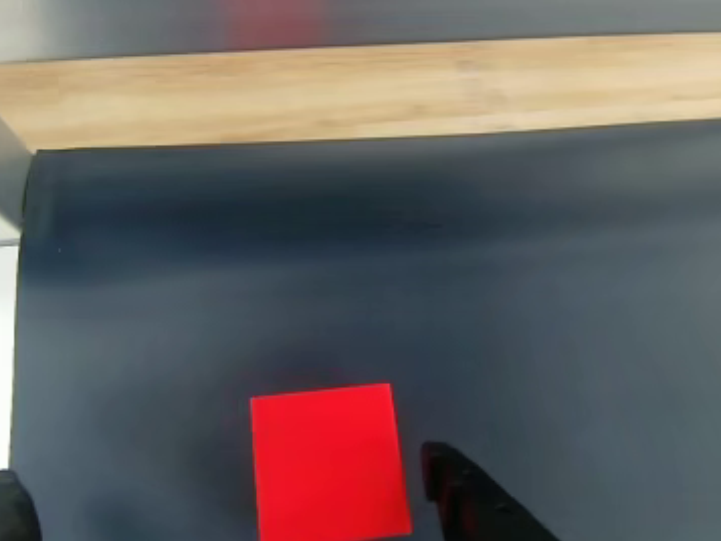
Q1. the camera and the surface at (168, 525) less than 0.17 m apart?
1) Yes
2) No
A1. 1) Yes

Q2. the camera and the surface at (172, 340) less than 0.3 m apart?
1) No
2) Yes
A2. 2) Yes

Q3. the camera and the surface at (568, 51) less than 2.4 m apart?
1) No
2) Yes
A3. 2) Yes

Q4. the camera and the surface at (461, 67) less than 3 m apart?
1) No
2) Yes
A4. 2) Yes

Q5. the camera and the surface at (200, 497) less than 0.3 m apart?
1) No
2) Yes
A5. 2) Yes

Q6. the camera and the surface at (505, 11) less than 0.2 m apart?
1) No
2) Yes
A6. 2) Yes

